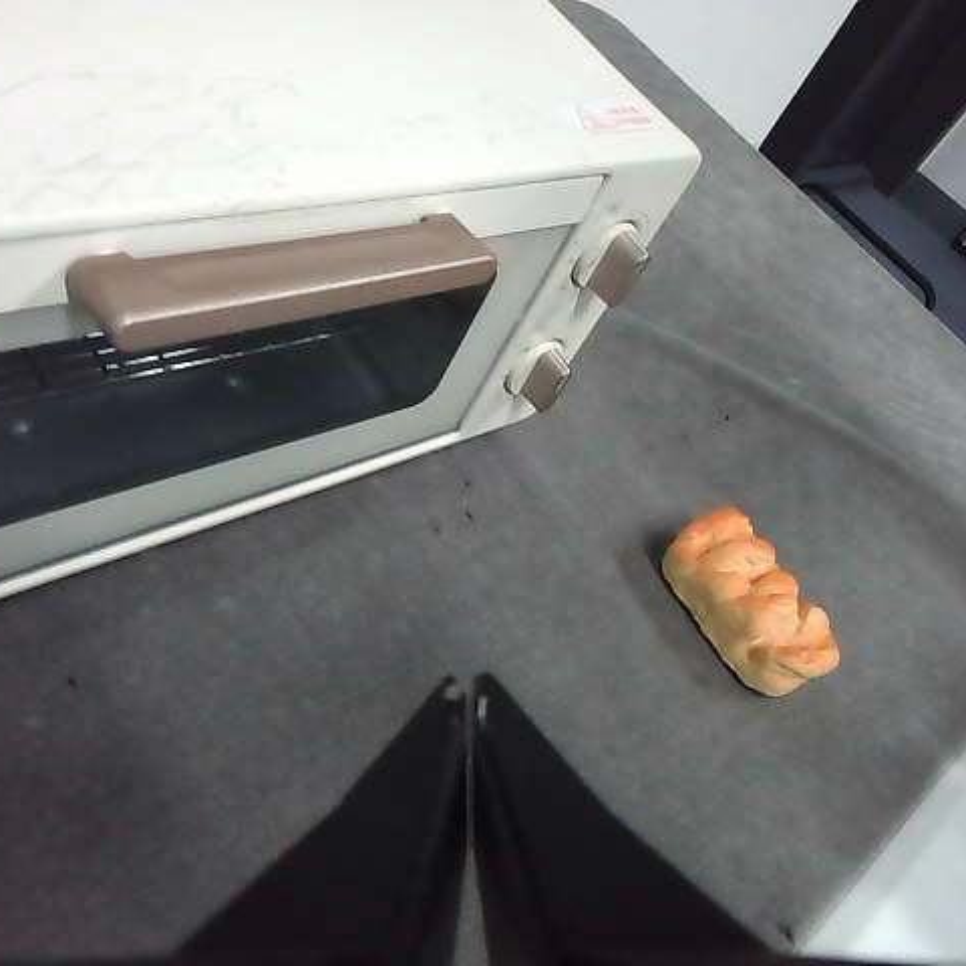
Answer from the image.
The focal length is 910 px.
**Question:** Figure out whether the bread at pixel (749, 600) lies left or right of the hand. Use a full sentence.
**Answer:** Compared with the jaws, the bread at pixel (749, 600) is off to the right.

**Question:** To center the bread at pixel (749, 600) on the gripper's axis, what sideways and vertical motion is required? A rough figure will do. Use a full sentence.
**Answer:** The sideways and vertical offset from the gripper's axis to the bread at pixel (749, 600) is 6 in to the right and 6 in down.

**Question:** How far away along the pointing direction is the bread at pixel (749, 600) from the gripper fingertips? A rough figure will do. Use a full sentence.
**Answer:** Along where the gripper points, the separation between its tips and the bread at pixel (749, 600) is 13 in.

